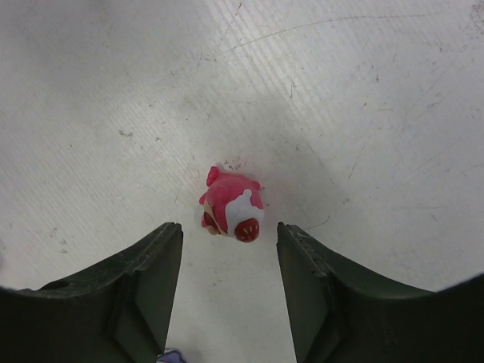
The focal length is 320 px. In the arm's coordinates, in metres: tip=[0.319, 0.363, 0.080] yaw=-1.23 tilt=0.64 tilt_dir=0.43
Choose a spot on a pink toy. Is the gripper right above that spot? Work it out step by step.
Pink toy: at (230, 201)
Going straight down, the gripper lands at: (226, 208)
Gap right in the picture ≈ 0.002 m
Gap up in the picture ≈ 0.003 m
Picture right, in the arm's axes = (cos(yaw), sin(yaw)) = (cos(-1.23), sin(-1.23)) = (0.334, -0.942)
Picture up, in the arm's axes = (-sin(yaw), cos(yaw)) = (0.942, 0.334)
Move = gap right × picture right + gap up × picture up = 0.002 × (0.334, -0.942) + 0.003 × (0.942, 0.334) = (0.003, -0.001) m
New position = tip + move = (0.319, 0.363) + (0.003, -0.001) = (0.322, 0.362) m
Distance to move = √(0.003² + (-0.001)²) = 0.003 m
Lined up (within 0.02 m)? 0.003 < 0.02, so yes
